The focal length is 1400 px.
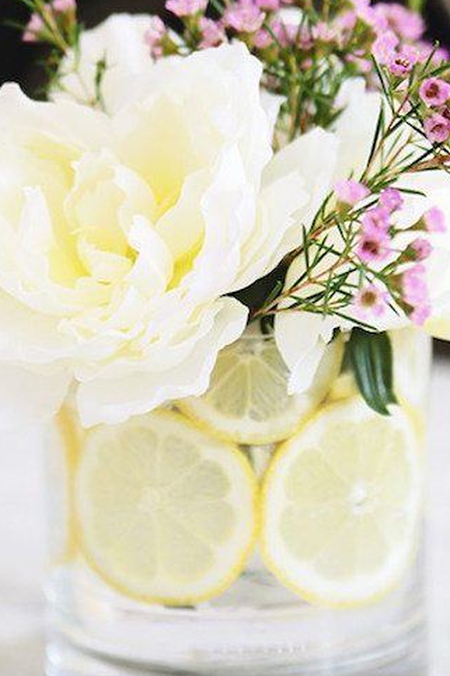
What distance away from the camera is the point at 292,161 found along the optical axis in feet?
1.70

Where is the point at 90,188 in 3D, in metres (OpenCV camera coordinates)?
(-0.05, -0.06, 0.52)

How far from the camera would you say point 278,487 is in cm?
55

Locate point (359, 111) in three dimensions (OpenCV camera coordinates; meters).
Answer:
(0.05, -0.09, 0.55)

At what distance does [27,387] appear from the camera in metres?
0.52

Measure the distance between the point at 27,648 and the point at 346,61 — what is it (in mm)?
315

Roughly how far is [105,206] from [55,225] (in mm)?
23

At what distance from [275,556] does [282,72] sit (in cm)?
20

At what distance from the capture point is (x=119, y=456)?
56cm

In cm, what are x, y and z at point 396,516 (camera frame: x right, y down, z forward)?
(7, 7, 57)

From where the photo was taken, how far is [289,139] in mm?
580

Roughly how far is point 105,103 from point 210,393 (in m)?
0.13

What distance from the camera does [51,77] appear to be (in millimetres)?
590

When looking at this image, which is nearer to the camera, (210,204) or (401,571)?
(210,204)

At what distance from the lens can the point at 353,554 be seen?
0.56 meters

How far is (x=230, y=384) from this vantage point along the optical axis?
54 centimetres

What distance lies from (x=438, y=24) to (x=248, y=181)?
2159mm

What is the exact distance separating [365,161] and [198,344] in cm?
10

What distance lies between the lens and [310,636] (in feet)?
1.82
